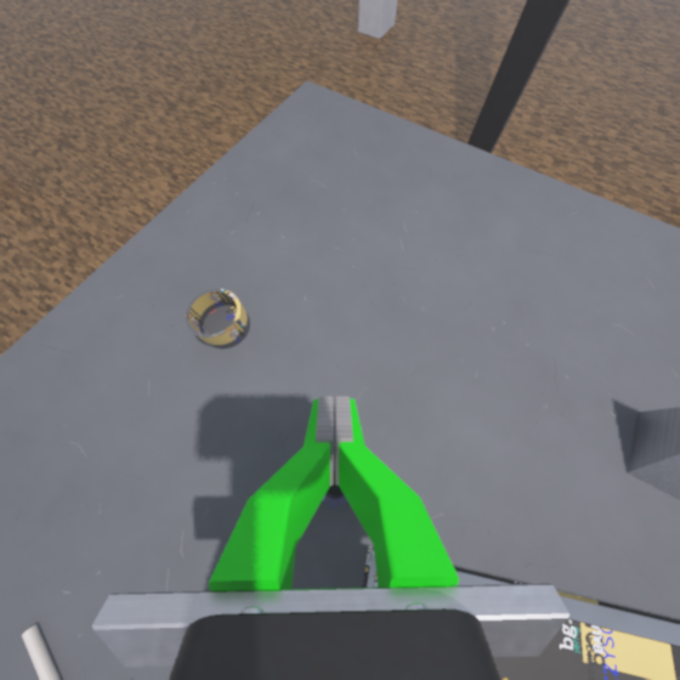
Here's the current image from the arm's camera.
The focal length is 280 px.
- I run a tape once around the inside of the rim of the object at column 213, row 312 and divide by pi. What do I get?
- 28 mm
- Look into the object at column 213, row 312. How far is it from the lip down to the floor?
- 17 mm
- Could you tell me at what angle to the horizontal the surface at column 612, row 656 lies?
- 0°
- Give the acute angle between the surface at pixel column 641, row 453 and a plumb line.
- 0°
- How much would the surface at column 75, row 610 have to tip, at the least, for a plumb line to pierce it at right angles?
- 0°
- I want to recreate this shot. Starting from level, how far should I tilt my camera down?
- 69°
